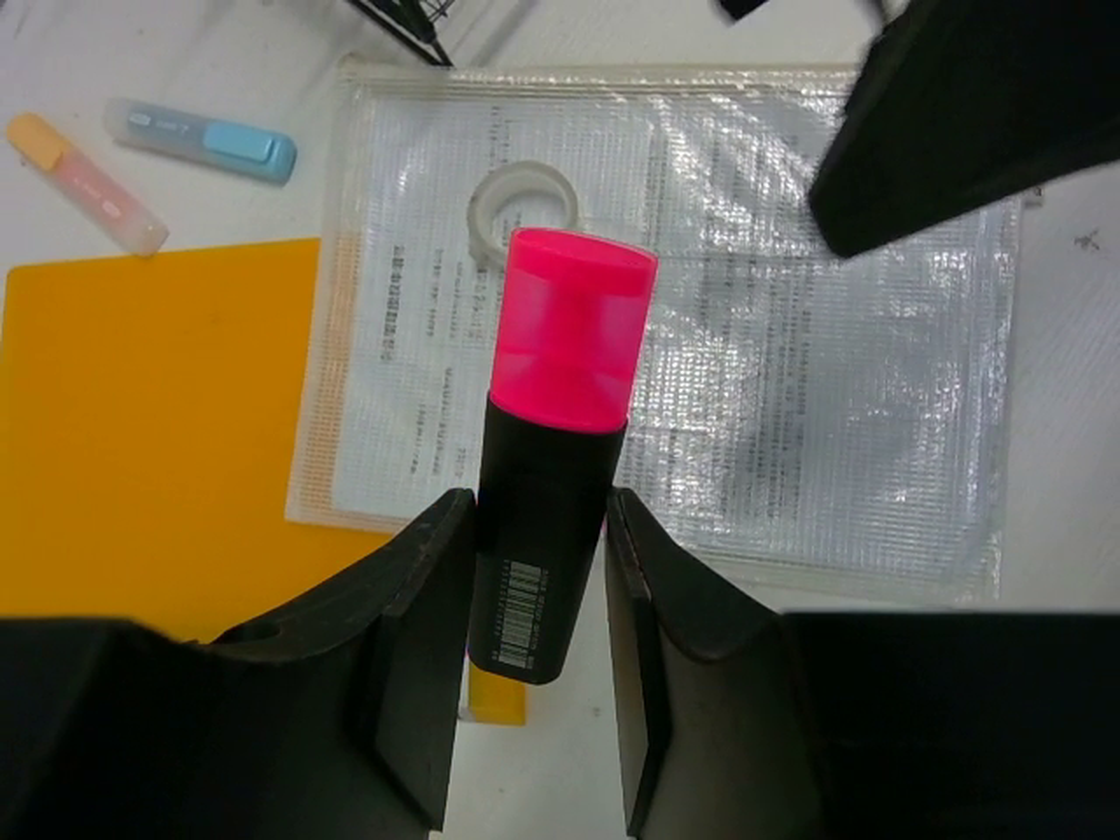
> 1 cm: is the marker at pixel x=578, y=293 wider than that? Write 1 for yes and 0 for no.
1
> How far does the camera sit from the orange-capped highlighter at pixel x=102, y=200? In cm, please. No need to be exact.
It's roughly 39 cm from the lens.
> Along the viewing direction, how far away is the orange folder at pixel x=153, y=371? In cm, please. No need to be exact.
The depth is 37 cm.
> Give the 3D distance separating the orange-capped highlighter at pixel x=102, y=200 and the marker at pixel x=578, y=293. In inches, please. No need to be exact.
Estimated: 16 in.
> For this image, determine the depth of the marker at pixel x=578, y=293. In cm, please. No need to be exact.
I'd say 11 cm.
